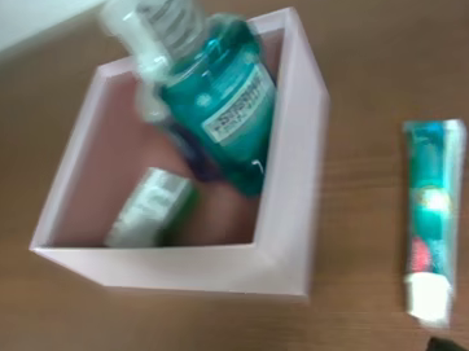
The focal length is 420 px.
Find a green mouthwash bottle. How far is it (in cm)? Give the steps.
Position in the image: (197, 52)
Endpoints: (169, 108), (255, 38)
Apparent span = sqrt((255 - 169)^2 + (108 - 38)^2) = 111 px
Actual span ≈ 7.3 cm
Depth = focal length * actual span / apparent span = 420 * 7.3 / 111 = 27.6 cm
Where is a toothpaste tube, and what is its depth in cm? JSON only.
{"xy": [435, 137], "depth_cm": 29.5}
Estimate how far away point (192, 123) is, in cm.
29.1
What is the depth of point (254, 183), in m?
0.35
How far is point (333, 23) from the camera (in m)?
0.41
